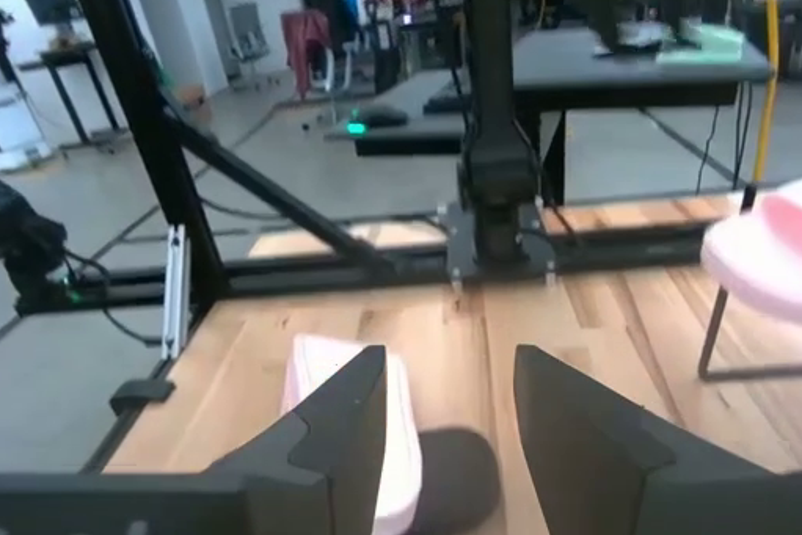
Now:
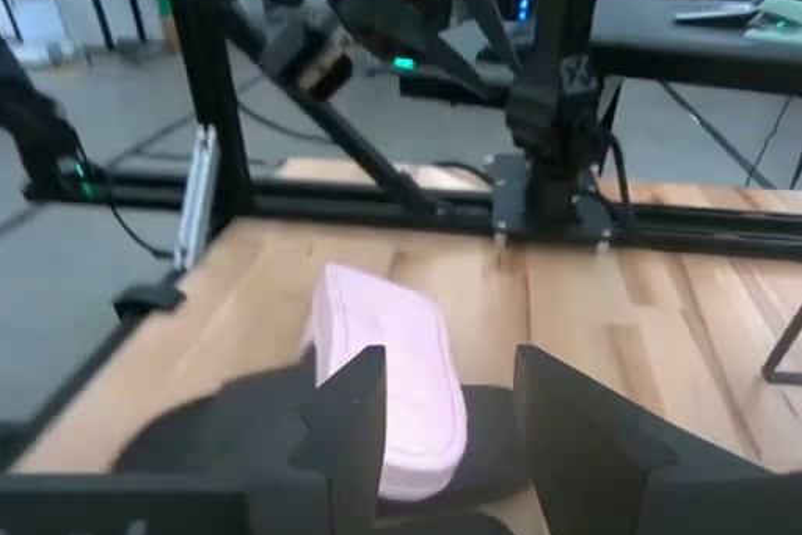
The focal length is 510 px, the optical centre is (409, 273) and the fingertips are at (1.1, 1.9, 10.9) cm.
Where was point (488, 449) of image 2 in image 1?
[450, 486]
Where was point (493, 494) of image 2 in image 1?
[459, 528]
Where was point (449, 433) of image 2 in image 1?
[405, 478]
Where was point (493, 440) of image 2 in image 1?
[453, 477]
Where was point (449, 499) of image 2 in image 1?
out of view
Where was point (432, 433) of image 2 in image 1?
[390, 481]
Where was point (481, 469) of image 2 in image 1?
[445, 506]
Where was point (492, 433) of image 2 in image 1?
[453, 471]
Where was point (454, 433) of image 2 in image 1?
[412, 478]
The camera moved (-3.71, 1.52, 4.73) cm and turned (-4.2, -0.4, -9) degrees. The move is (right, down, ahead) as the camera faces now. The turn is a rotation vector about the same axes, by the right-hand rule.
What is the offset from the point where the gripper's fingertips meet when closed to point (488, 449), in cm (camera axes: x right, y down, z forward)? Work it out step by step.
Match in image 1: (450, 486)
Lens distortion: small
Corrected for the turn = (450, 486) rotated by (4.2, 0.4, 9) degrees = (422, 447)
Disparity in x = 422 - 488 = -66 px
Pixels from centre = 422 - 409 = 13 px
Depth = (focal length · move right - pixels from centre · move ahead) / disparity = (510 · (-3.71) - 13 · 4.73) / (-66) = (-1892.1 - 61.49) / (-66) = -1953.59 / (-66) = 29.6 cm
Right of the camera = (x - centre x) · depth / focal length = (488 - 409) · 29.6 / 510 = 4.6 cm
Down from the camera = (y - centre y) · depth / focal length = (449 - 273) · 29.6 / 510 = 10.2 cm
From the fingertips = (right, down, depth) - fingertips = (4.6, 10.2, 29.6) - (1.1, 1.9, 10.9) = (3.5, 8.3, 18.7) cm
If I closed now, would that point be between the fingertips? no
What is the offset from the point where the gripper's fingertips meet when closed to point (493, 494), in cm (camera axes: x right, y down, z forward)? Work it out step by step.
Match in image 1: (459, 528)
Lens distortion: small
Corrected for the turn = (459, 528) rotated by (4.2, 0.4, 9) degrees = (425, 488)
Disparity in x = 425 - 493 = -68 px
Pixels from centre = 425 - 409 = 16 px
Depth = (focal length · move right - pixels from centre · move ahead) / disparity = (510 · (-3.71) - 16 · 4.73) / (-68) = (-1892.1 - 75.68) / (-68) = -1967.78 / (-68) = 28.9 cm
Right of the camera = (x - centre x) · depth / focal length = (493 - 409) · 28.9 / 510 = 4.8 cm
Down from the camera = (y - centre y) · depth / focal length = (494 - 273) · 28.9 / 510 = 12.5 cm
From the fingertips = (right, down, depth) - fingertips = (4.8, 12.5, 28.9) - (1.1, 1.9, 10.9) = (3.7, 10.6, 18.0) cm
If I closed now, would that point be between the fingertips? no
